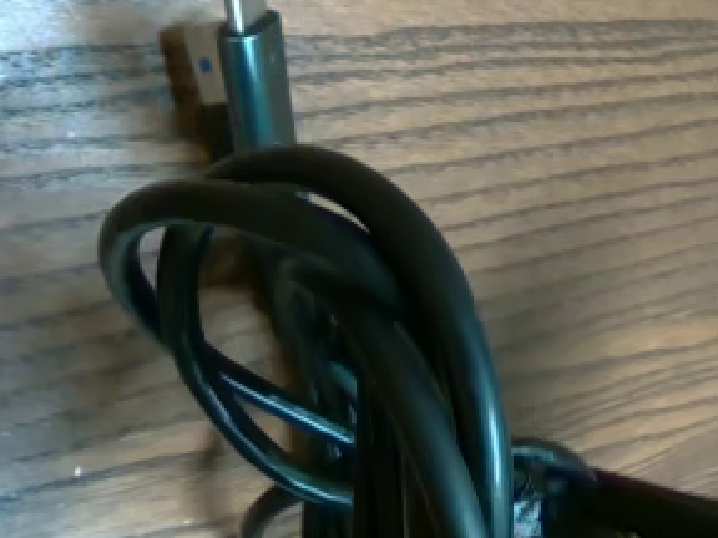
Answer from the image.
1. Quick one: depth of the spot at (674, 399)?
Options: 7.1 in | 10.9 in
10.9 in
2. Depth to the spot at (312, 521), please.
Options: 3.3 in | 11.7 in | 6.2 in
6.2 in
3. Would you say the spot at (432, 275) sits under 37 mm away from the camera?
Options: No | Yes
No
